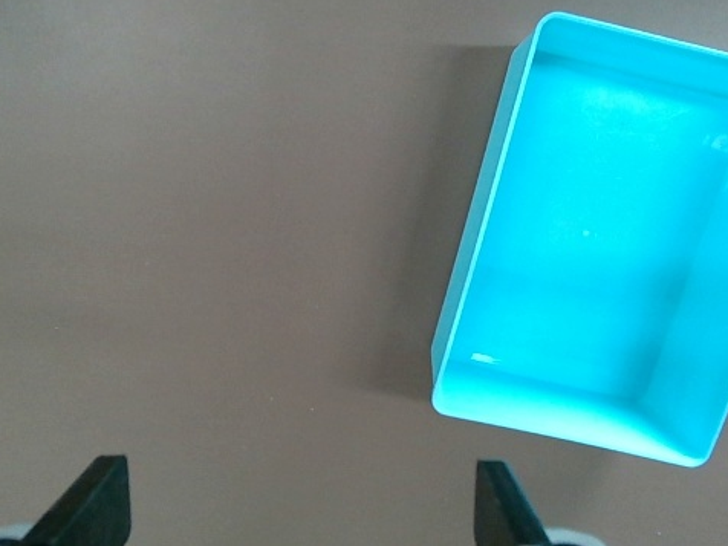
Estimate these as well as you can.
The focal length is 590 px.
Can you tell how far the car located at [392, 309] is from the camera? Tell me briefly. No car in view, so I can't say.
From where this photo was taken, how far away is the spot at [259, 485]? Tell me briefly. The depth of the spot at [259, 485] is 623 millimeters.
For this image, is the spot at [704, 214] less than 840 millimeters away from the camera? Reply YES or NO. YES.
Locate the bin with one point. [633, 347]
